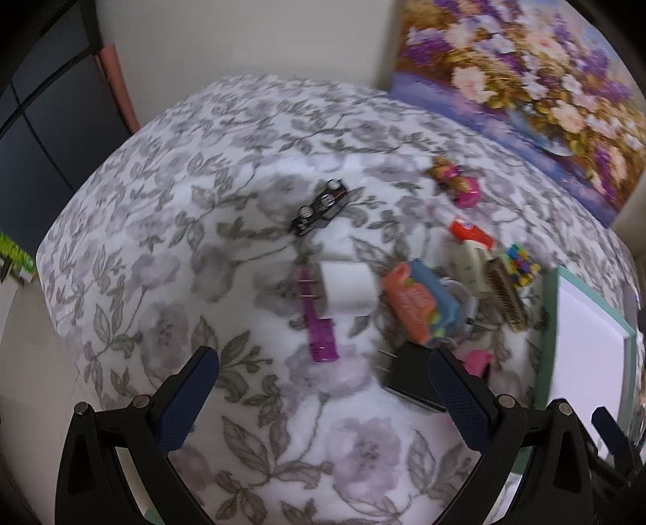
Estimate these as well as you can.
Prompt: Need depth of the tabletop located at (169, 209) from the camera.
Response: Estimated at 25.8 cm.

Prompt: What's the depth to the white charger located at (347, 289)?
Response: The camera is 17.9 cm from the white charger located at (347, 289).

Prompt: does the orange-and-blue toy located at (419, 306) sit closer to the lens than the black toy car located at (320, 205) does
Response: yes

Prompt: Is the black adapter located at (407, 375) set back farther from the camera than pixel (407, 113)?
Response: no

Prompt: What's the camera's distance to the purple strip located at (320, 327)?
Response: Close to 18.9 cm.

Prompt: What distance separates pixel (324, 179) from the camera?
Response: Close to 27.2 cm.

Prompt: Tell me the distance from the camera to pixel (124, 339).
Response: Somewhere near 18.8 cm.

